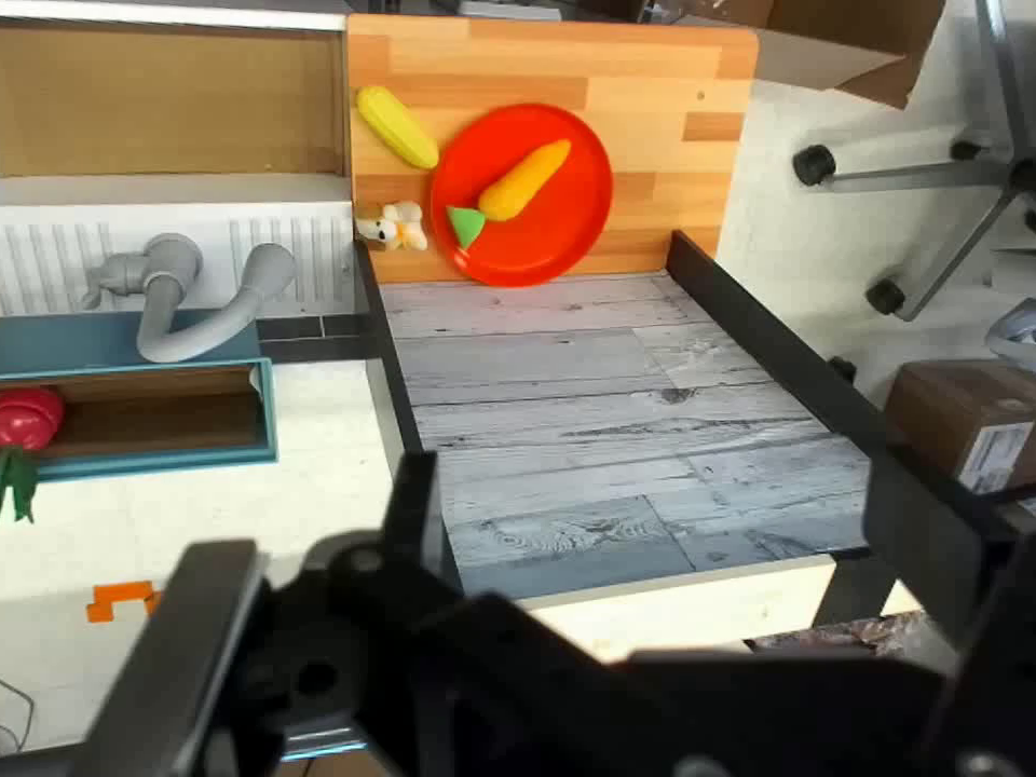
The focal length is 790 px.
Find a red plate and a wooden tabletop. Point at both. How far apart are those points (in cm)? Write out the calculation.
Red plate: at (577, 221), depth ~ 80.2 cm
Wooden tabletop: at (665, 101), depth ~ 77.1 cm
Difference across the image ~ 13.8 cm
Depth difference = 80.2 - 77.1 = 3.1 cm
Distance = sqrt(difference across the image**2 + depth difference**2) = sqrt(13.8**2 + 3.1**2) = 14.1 cm
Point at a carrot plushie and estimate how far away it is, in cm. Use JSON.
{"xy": [523, 182], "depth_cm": 75.9}
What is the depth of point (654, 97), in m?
0.77
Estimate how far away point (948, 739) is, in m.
0.07
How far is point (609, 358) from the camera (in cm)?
70.3
